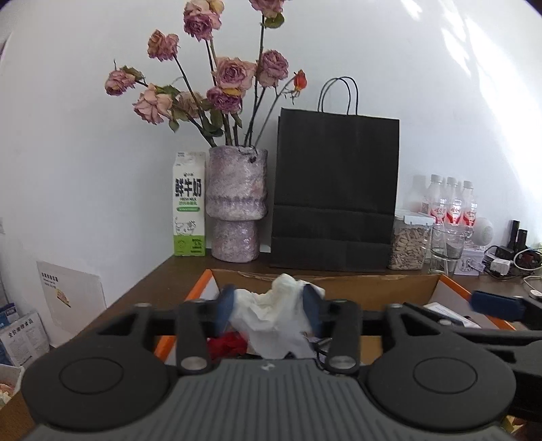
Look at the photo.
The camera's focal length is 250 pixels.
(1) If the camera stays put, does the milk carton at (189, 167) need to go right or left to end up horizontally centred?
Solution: right
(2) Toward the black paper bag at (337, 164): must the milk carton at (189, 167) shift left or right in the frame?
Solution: right
